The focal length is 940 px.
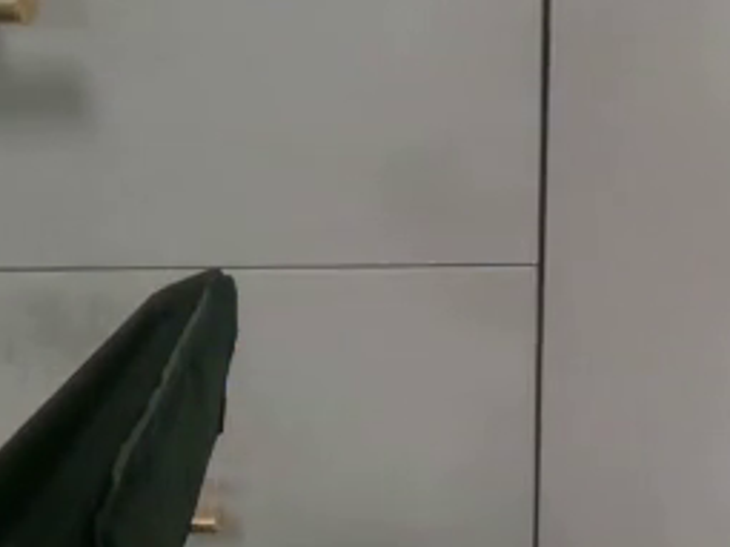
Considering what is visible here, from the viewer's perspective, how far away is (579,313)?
335mm

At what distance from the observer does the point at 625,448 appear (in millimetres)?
393

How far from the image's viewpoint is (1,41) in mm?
275

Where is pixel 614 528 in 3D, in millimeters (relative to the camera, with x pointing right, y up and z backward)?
(122, -125, -441)

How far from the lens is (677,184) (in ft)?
0.947

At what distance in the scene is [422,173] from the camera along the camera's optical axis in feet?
0.968

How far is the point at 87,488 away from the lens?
3.63 inches

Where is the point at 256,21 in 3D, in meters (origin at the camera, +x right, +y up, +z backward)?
(-0.028, 0.067, -0.261)

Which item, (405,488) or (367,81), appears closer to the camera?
(367,81)

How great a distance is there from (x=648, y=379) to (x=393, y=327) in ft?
0.342

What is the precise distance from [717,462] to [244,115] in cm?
25.7

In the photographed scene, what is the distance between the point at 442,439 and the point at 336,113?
170 mm

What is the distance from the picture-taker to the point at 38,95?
11.30 inches

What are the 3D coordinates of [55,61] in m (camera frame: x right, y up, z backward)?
(-0.084, 0.058, -0.277)

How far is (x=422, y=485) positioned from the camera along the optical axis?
42.3cm

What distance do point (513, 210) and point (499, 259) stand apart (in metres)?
0.023

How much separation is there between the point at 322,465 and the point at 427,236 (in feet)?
0.480

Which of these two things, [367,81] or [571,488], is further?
[571,488]

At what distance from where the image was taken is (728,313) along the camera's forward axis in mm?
329

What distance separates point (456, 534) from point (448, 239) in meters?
0.197
